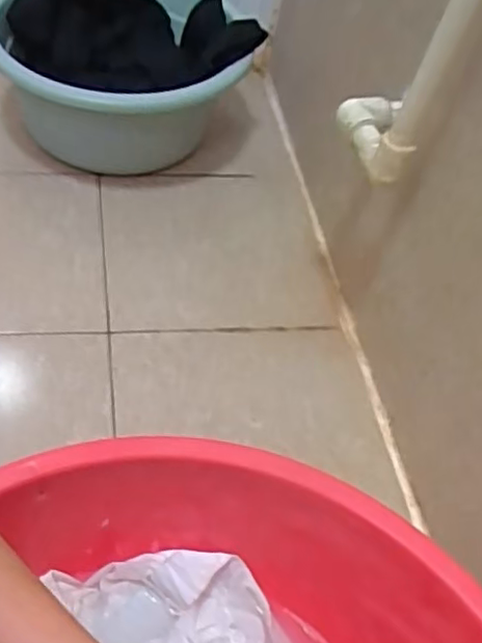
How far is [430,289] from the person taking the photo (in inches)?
27.74

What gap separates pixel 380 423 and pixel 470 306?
0.19m

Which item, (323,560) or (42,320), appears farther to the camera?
(42,320)

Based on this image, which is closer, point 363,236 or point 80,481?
point 80,481

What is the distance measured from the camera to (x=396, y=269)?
0.78 metres

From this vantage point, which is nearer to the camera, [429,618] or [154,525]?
[429,618]

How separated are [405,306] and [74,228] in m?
0.45

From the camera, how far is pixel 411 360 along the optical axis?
28.68 inches

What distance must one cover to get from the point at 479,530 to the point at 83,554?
14.03 inches

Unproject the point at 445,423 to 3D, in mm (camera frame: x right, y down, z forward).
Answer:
(202, 105, 659)

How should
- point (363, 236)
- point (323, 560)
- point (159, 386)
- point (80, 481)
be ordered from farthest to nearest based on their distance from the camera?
point (363, 236)
point (159, 386)
point (323, 560)
point (80, 481)

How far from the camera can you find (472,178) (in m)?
0.63

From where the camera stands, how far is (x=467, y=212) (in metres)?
0.64

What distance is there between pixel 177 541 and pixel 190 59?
0.71 meters

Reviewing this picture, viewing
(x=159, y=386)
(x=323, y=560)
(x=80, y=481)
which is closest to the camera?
(x=80, y=481)

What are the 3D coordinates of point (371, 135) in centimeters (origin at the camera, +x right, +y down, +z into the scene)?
(12.7, -18.2, 69.3)

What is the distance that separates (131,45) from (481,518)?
78.2cm

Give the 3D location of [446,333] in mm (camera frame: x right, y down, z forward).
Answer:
(204, 16, 676)

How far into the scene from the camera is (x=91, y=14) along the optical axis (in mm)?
916

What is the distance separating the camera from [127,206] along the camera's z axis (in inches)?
36.52

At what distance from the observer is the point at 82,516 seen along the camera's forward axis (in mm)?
479

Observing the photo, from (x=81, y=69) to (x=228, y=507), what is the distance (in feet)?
2.46

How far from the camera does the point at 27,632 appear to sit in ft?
1.02
